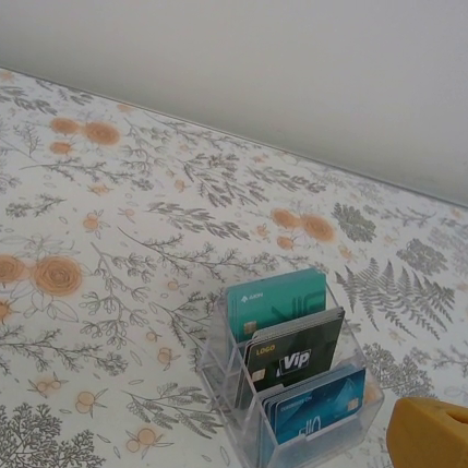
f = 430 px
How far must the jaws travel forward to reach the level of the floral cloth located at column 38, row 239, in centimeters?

26.7

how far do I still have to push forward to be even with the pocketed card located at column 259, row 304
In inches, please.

7.5

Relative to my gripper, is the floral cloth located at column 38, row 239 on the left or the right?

left

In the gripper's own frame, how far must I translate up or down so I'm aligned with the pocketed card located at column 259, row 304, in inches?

3.3 down

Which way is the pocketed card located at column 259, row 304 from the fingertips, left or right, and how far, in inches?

2.3 right

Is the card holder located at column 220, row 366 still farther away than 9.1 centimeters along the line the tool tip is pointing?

Yes.

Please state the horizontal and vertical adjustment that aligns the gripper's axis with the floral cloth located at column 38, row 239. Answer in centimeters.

11.7 left, then 6.7 down

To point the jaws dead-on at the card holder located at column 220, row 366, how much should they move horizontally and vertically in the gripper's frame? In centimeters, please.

3.1 right, then 12.2 down

